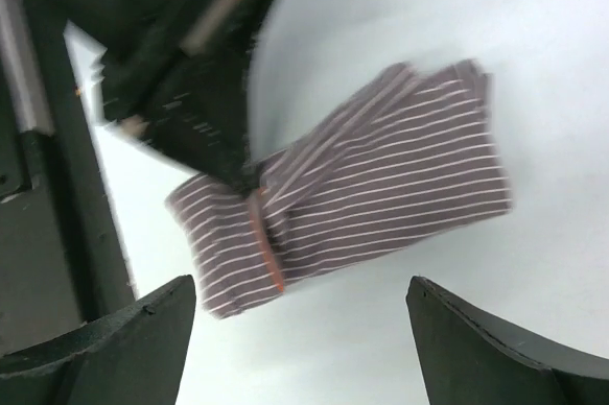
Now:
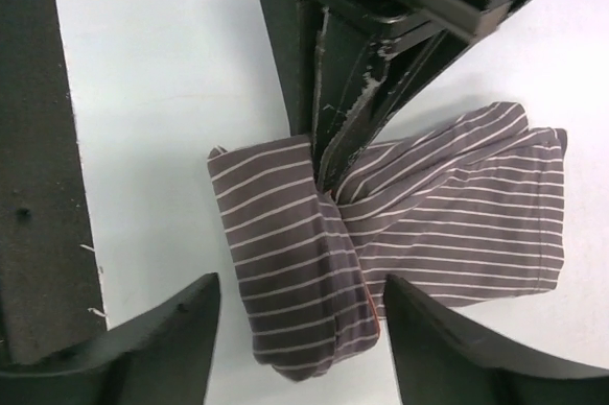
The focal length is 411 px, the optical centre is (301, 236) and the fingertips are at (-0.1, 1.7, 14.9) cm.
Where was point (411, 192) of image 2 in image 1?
[299, 174]
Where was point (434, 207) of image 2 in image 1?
[351, 173]
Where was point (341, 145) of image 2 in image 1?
[225, 168]
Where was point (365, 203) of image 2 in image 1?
[266, 194]
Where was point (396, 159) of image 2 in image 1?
[293, 153]
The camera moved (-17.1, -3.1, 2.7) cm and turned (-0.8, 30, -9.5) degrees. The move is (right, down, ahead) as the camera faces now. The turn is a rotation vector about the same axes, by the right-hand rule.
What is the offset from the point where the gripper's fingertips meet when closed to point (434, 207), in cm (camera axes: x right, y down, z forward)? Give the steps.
Same point in image 1: (351, 173)
Lens distortion: small
With the camera's turn undone = (351, 173) rotated by (0.8, -30, 9.5) degrees = (139, 153)
Shift in x = 139 - 434 = -295 px
Pixels from centre = 139 - 301 = -162 px
Depth = (focal length * move right - pixels from centre * move ahead) / shift = (411 * (-17.1) - (-162) * 2.7) / (-295) = (-7028.1 - (-437.4)) / (-295) = -6590.7 / (-295) = 22.3 cm
Right of the camera = (x - centre x) * depth / focal length = (434 - 301) * 22.3 / 411 = 7.2 cm
Down from the camera = (y - centre y) * depth / focal length = (207 - 236) * 22.3 / 411 = -1.6 cm
Offset = (right, down, depth) - fingertips = (7.2, -1.6, 22.3) - (-0.1, 1.7, 14.9) = (7.3, -3.3, 7.4) cm
If I closed now, would that point be between the fingertips? no
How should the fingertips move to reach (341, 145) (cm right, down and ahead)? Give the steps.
Same point in image 1: (225, 168)
Lens distortion: small
With the camera's turn undone = (225, 168) rotated by (0.8, -30, 9.5) degrees = (-30, 105)
Shift in x = -30 - 341 = -371 px
Pixels from centre = -30 - 301 = -331 px
Depth = (focal length * move right - pixels from centre * move ahead) / shift = (411 * (-17.1) - (-331) * 2.7) / (-371) = (-7028.1 - (-893.7)) / (-371) = -6134.4 / (-371) = 16.5 cm
Right of the camera = (x - centre x) * depth / focal length = (341 - 301) * 16.5 / 411 = 1.6 cm
Down from the camera = (y - centre y) * depth / focal length = (145 - 236) * 16.5 / 411 = -3.7 cm
Offset = (right, down, depth) - fingertips = (1.6, -3.7, 16.5) - (-0.1, 1.7, 14.9) = (1.7, -5.4, 1.6) cm
If I closed now, would that point be between the fingertips? no
